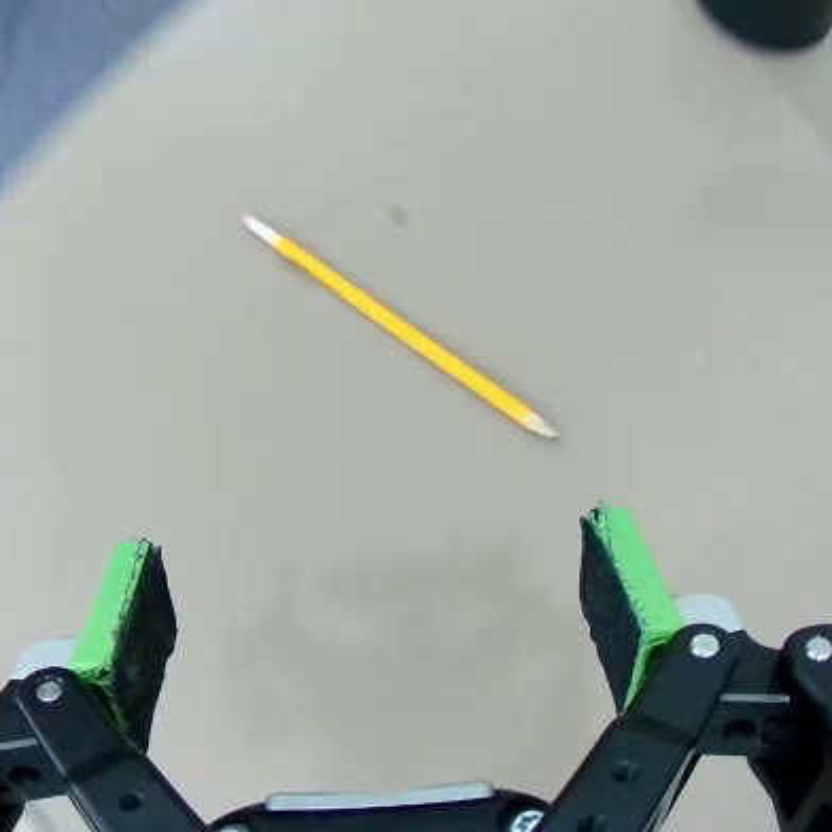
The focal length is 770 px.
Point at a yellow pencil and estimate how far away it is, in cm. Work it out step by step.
Pixel: (285, 247)
Edges: (243, 218), (554, 436)
Span in pixels = √((554 - 243)² + (436 - 218)²) = 380 px
Actual span ≈ 18.1 cm
Distance = focal length · actual span / span in pixels = 770 · 18.1 / 380 = 36.7 cm
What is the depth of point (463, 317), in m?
0.34
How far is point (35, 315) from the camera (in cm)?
41.1
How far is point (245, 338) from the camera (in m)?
0.37
